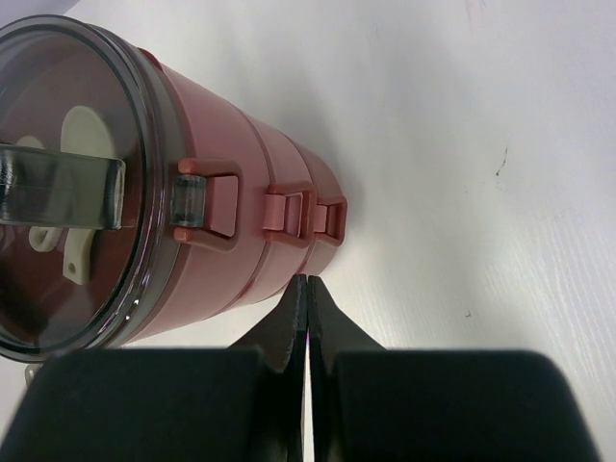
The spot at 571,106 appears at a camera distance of 11.5 in.
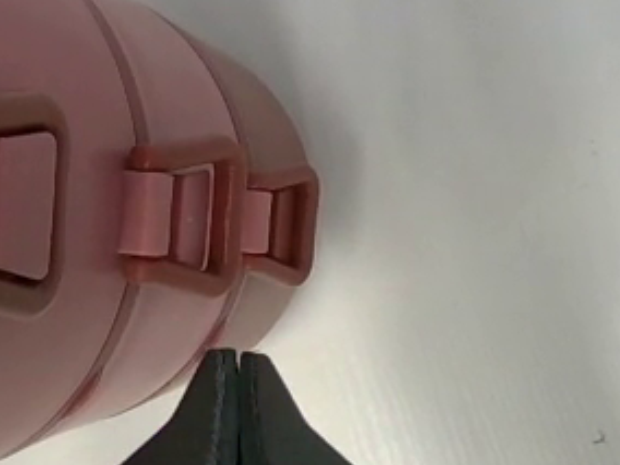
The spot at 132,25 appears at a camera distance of 8.6 in.
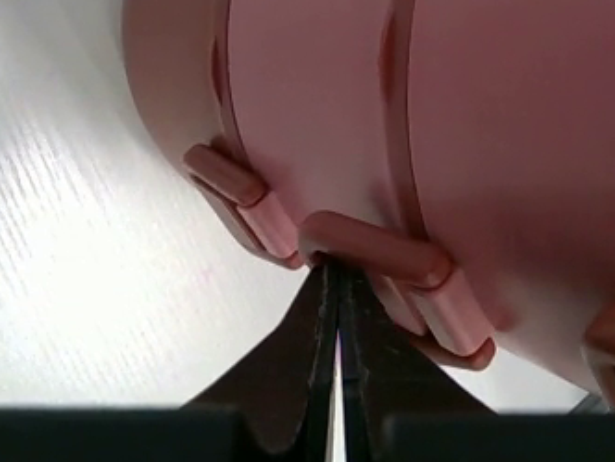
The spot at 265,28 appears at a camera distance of 6.5 in.
